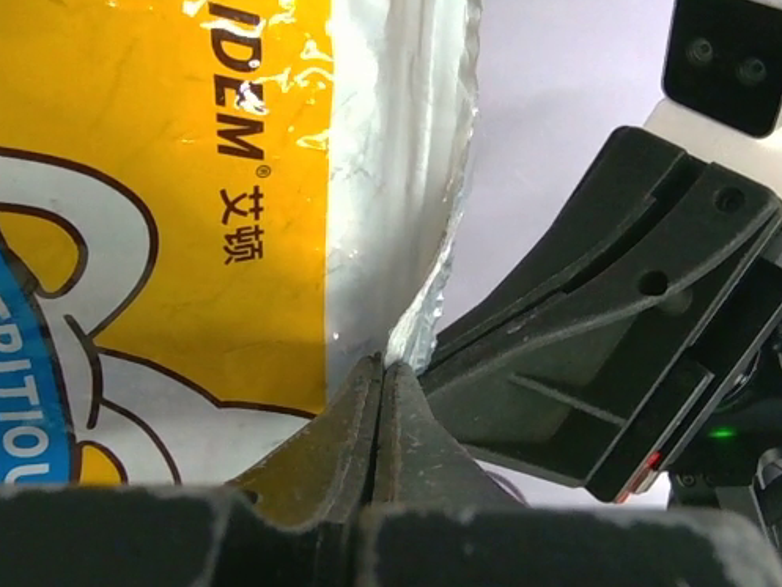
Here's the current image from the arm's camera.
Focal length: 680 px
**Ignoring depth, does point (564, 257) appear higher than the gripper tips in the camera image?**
Yes.

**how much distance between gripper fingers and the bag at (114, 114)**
The gap from the gripper tips to the bag at (114, 114) is around 0.075 m.

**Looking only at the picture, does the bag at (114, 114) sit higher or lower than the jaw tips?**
In the picture, the bag at (114, 114) appears higher than the jaw tips.

